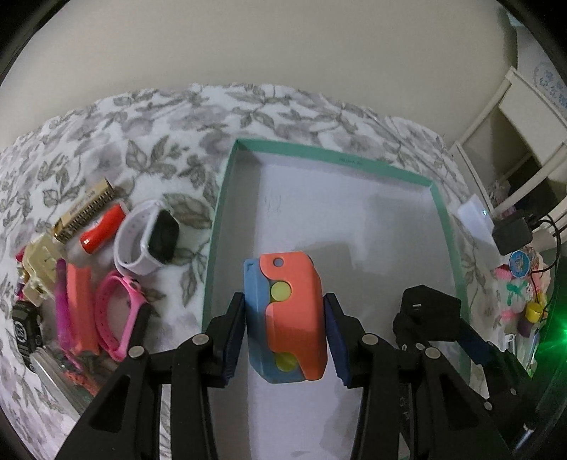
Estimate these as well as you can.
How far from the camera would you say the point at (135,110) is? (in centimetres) 21.8 cm.
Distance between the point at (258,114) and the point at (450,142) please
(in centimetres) 45.3 cm.
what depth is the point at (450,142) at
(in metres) 0.362 m.
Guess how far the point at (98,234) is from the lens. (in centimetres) 13.0 cm.
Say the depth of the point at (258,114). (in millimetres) 238 mm.
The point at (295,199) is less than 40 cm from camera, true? Yes.
